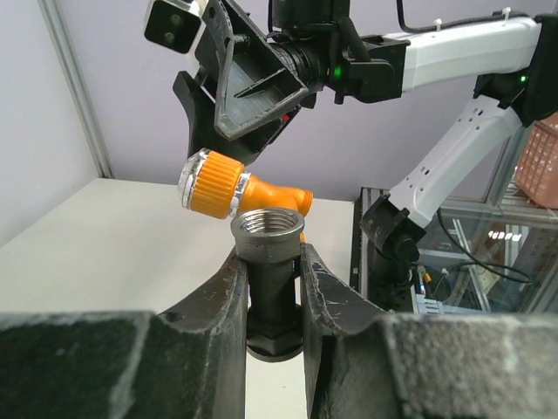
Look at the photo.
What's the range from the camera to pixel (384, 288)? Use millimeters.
566 millimetres.
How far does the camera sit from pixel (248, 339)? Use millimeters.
124 millimetres.
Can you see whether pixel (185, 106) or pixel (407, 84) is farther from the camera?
Pixel (407, 84).
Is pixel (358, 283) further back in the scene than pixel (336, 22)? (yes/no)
Yes.
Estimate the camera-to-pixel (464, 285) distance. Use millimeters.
632 millimetres.
